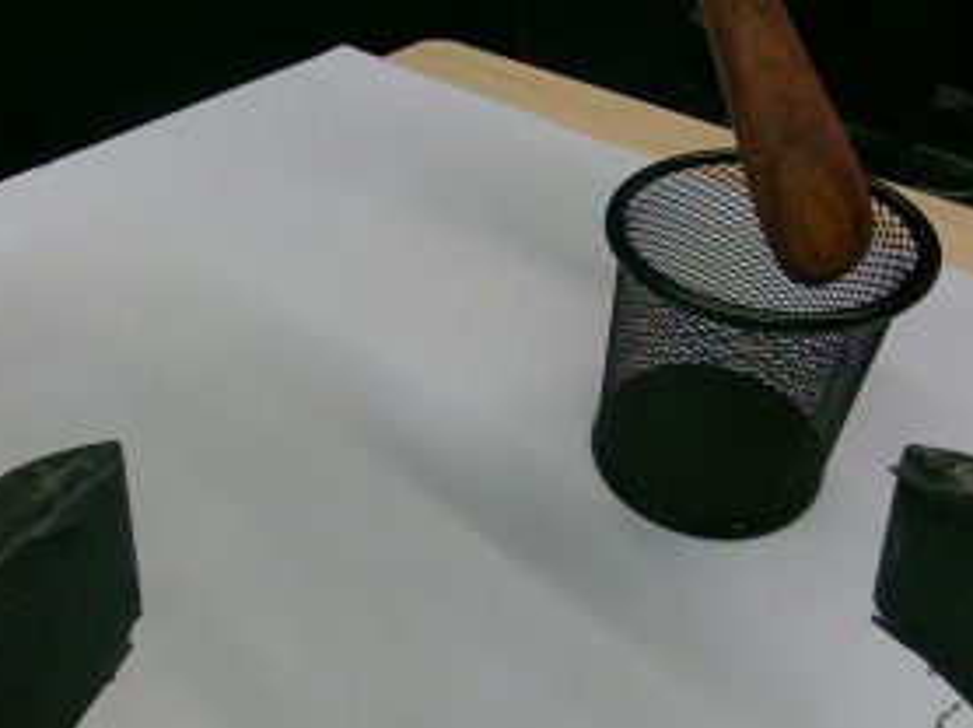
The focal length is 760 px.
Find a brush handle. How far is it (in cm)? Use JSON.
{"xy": [806, 176], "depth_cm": 17.7}
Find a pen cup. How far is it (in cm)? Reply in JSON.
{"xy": [743, 348], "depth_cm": 19.9}
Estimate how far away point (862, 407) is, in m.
0.294
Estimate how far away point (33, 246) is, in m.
0.413
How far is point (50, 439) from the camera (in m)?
0.311
